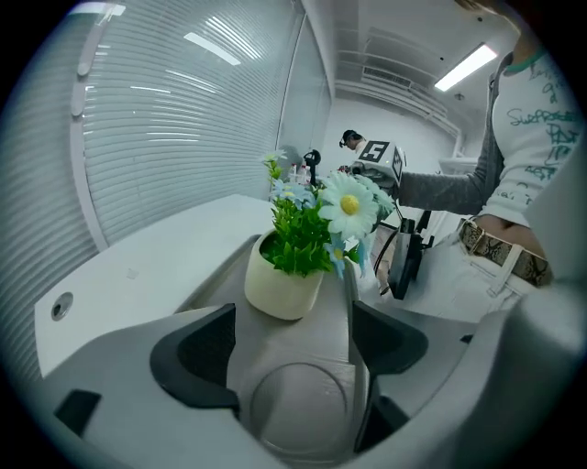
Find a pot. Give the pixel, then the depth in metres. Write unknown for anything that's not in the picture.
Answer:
(282,284), 0.139 metres
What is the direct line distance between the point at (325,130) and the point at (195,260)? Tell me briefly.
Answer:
Approximately 3.183 metres.
